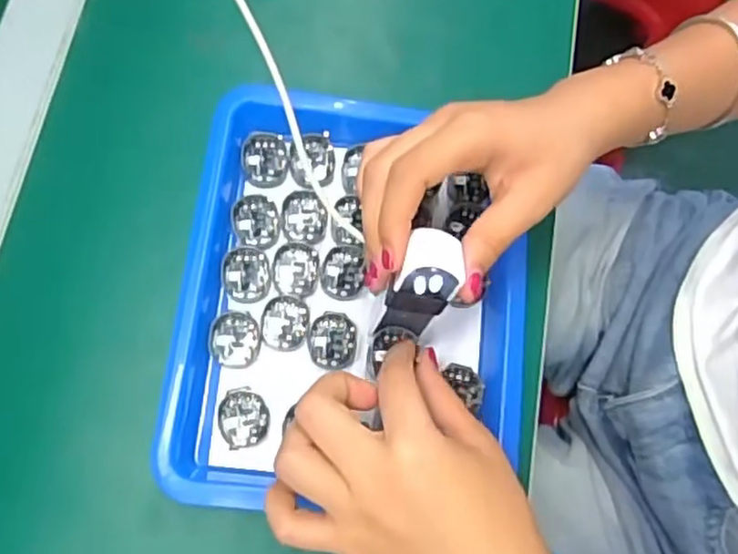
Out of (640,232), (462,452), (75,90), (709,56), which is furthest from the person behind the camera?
(640,232)

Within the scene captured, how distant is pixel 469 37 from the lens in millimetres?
444

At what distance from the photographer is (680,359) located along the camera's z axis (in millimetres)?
412

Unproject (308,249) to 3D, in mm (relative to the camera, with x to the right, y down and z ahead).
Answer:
(-33, -15, 371)

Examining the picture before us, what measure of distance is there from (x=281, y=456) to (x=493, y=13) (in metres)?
0.315

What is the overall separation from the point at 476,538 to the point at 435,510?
0.063 feet

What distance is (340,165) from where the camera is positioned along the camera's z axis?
387 mm

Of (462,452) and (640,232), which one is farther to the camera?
(640,232)

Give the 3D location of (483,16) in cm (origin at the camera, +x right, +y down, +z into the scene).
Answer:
(7.4, -16.8, 44.7)

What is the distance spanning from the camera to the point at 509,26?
17.55 inches

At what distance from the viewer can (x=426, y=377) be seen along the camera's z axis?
1.064ft

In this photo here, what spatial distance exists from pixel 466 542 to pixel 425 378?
0.257 ft

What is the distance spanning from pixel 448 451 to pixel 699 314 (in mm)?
215

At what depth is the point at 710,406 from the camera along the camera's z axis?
0.398m

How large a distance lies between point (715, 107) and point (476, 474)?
0.235 m

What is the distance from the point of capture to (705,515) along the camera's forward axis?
0.415 m

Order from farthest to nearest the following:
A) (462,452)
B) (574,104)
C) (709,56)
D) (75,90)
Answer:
(75,90)
(709,56)
(574,104)
(462,452)

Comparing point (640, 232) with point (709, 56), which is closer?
point (709, 56)

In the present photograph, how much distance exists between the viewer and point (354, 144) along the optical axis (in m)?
0.398

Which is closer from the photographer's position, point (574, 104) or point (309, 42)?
point (574, 104)

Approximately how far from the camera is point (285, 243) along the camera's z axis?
1.215 ft

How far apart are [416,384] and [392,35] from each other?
23.8cm

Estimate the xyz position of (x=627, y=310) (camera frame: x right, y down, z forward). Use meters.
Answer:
(0.179, 0.023, 0.480)
